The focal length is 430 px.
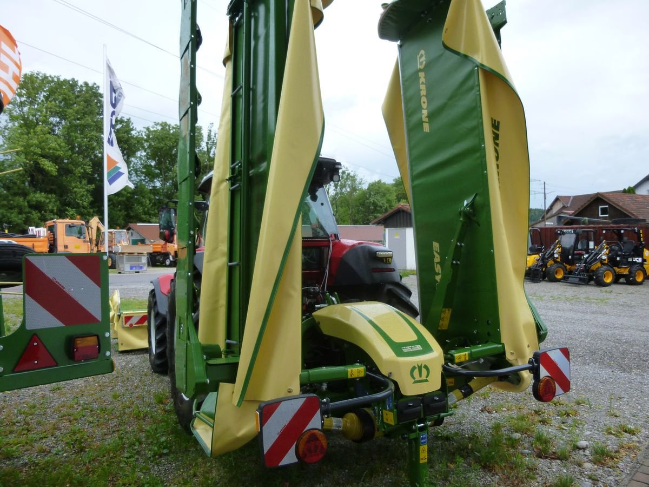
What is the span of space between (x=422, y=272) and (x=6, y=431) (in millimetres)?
3496

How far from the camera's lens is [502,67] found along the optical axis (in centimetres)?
264

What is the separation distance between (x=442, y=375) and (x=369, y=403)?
0.53 m

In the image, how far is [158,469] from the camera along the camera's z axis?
2.80 meters

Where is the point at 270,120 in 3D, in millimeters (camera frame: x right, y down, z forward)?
(-287, -650, 2271)

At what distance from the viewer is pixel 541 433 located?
10.4 ft

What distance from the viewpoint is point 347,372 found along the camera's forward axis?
89.3 inches

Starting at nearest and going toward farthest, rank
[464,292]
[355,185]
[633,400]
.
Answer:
[464,292], [633,400], [355,185]

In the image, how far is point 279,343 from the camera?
2.05 metres

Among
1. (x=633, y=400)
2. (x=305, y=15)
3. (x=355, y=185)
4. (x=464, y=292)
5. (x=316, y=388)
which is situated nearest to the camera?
(x=305, y=15)

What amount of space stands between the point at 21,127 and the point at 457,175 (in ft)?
140

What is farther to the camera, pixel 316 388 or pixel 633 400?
pixel 633 400

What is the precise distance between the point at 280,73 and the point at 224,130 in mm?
566

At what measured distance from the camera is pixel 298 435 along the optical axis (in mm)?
1926

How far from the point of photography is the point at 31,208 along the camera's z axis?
33625mm

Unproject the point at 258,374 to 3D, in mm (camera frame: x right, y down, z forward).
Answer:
(-316, 628, 2066)

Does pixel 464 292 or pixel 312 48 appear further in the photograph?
pixel 464 292

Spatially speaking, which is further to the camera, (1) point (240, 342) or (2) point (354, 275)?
(2) point (354, 275)

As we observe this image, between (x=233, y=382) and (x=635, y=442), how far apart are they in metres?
2.93

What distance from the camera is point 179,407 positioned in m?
3.21

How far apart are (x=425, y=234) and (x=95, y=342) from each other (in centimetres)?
231

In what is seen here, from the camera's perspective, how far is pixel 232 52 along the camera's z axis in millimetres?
2658

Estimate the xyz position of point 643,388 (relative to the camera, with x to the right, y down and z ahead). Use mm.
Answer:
(3171, 1439, 4273)
